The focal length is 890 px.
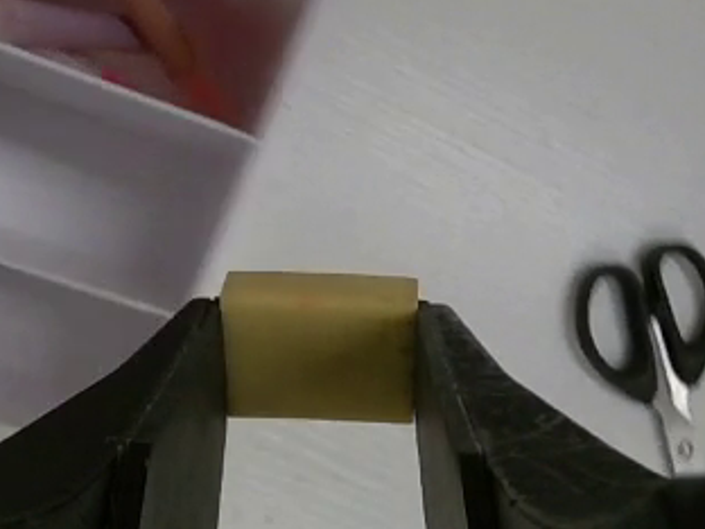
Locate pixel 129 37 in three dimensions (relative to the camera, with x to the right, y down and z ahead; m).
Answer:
(-0.067, -0.068, 0.263)

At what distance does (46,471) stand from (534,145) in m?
0.300

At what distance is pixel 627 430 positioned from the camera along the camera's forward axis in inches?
14.61

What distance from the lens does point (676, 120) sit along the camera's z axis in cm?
36.7

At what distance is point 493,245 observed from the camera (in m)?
0.354

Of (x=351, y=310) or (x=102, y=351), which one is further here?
(x=102, y=351)

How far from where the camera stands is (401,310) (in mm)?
139

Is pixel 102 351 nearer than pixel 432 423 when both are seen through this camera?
No

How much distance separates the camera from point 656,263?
36.2 cm

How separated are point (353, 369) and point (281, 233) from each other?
0.197 metres

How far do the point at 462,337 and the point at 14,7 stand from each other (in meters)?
0.157

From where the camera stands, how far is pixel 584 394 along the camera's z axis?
0.366 metres

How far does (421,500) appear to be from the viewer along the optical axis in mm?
354

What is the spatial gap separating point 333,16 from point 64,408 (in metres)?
0.263

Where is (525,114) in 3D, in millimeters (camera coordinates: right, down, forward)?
(70, -61, 353)

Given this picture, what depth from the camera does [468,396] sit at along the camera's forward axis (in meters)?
0.101

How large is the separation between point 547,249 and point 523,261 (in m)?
0.012

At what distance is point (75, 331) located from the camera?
320mm

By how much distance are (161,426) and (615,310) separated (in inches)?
11.82

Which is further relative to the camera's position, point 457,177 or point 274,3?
point 457,177

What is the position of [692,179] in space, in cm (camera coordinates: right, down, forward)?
(14.4, -3.6, 37.0)

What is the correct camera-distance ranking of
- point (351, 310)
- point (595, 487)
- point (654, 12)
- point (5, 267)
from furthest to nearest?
point (654, 12) > point (5, 267) > point (351, 310) > point (595, 487)

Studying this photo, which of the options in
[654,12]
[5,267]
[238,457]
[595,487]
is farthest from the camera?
[654,12]
